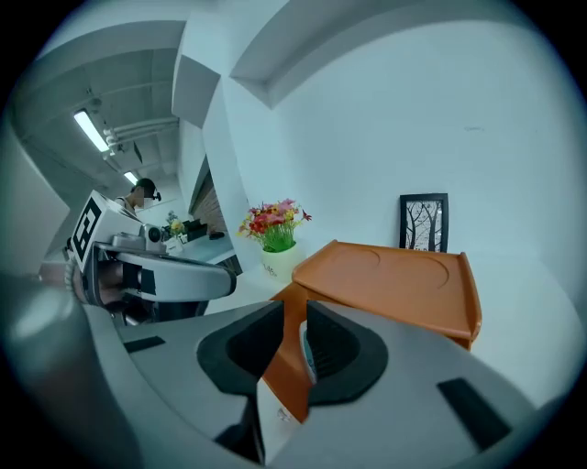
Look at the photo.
Q1. Along the viewing direction, how far away is the surface at (193, 200)?
A1. about 240.5 cm

Q2. Tell me how far it is between the surface at (266, 183) and the surface at (257, 285).
A2. about 34.5 cm

Q3. How far is the surface at (193, 200) from the surface at (196, 209)?
A3. about 35.1 cm

